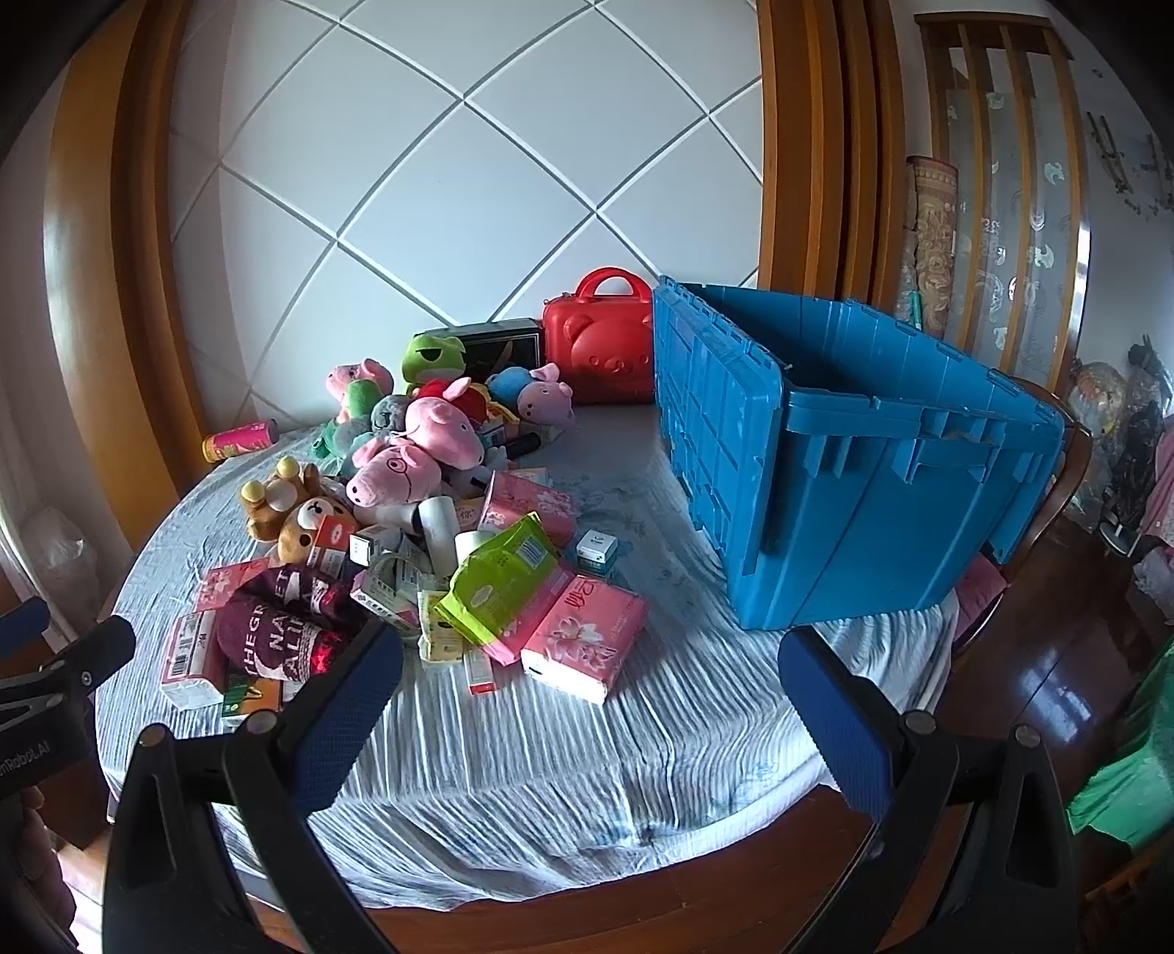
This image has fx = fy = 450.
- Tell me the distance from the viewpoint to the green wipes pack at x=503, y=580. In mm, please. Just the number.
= 439
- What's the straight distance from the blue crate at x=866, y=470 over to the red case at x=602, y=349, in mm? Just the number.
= 657
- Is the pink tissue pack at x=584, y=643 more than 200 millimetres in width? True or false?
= False
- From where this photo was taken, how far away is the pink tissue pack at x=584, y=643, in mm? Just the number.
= 404
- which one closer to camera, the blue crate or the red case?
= blue crate
